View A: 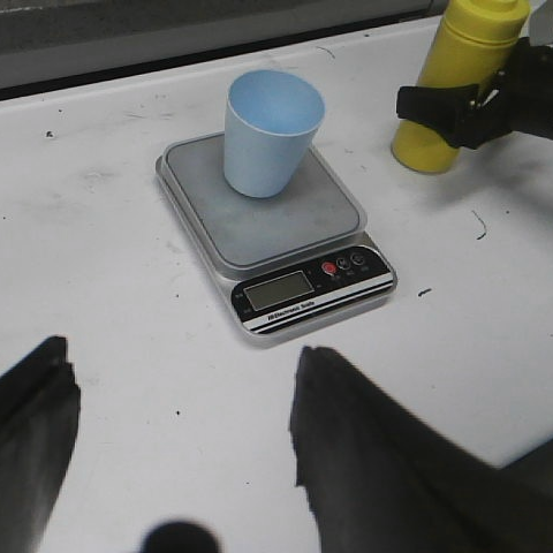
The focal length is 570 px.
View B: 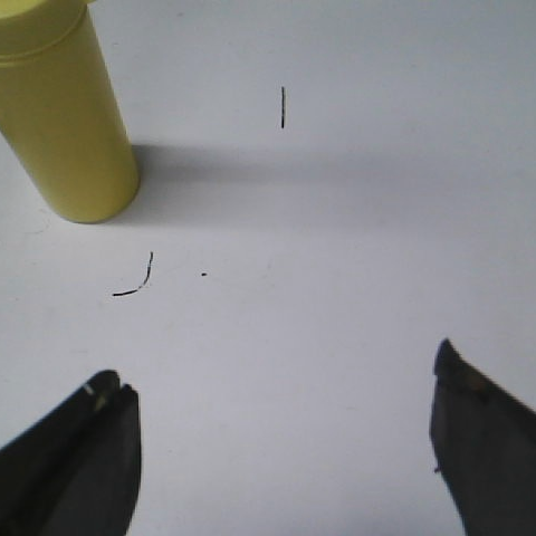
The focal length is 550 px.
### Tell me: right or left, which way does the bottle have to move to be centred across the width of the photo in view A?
left

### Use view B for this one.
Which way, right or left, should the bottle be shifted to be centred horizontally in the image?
right

